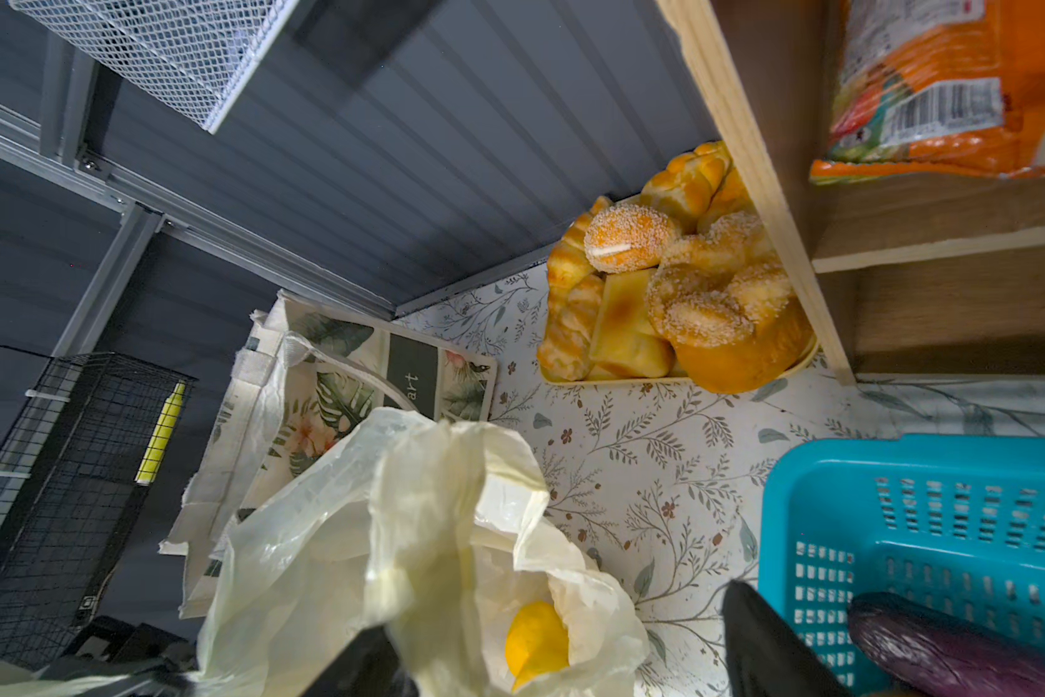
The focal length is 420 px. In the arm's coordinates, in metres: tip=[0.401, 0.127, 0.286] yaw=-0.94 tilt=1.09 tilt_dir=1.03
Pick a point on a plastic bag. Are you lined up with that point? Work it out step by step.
Plastic bag: pixel (381, 551)
Going straight down, the gripper lands at: (811, 604)
Gap right in the image ≈ -0.022 m
Gap up in the image ≈ 0.010 m
Image right, in the arm's axes = (cos(yaw), sin(yaw)) = (cos(-0.94), sin(-0.94)) = (0.590, -0.808)
Image up, in the arm's axes = (-sin(yaw), cos(yaw)) = (0.808, 0.590)
Move = gap right × image right + gap up × image up = -0.022 × (0.590, -0.808) + 0.010 × (0.808, 0.590) = (-0.005, 0.024) m
Target = tip + move = (0.401, 0.127) + (-0.005, 0.024) = (0.396, 0.151) m
Distance to move = √((-0.005)² + 0.024²) = 0.025 m
Lined up (within 0.02 m)? 0.025 ≥ 0.02, so no
